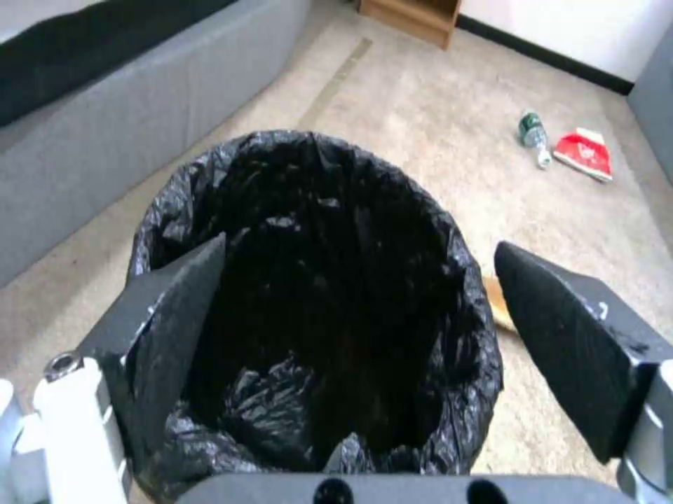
straight-line distance pixel x=556, y=31 to pixel x=475, y=157 (inches) = 38.4
straight-line distance pixel x=562, y=161 to pixel x=424, y=330 (inches) = 38.2
straight-line distance pixel x=248, y=123 to pixel x=667, y=40 (inches) = 63.9
pixel x=662, y=91 camera depth (inches) = 48.8
pixel x=248, y=123 distance from viewpoint (inches) = 31.9
closer one (pixel x=562, y=161, pixel x=667, y=40) = pixel x=562, y=161
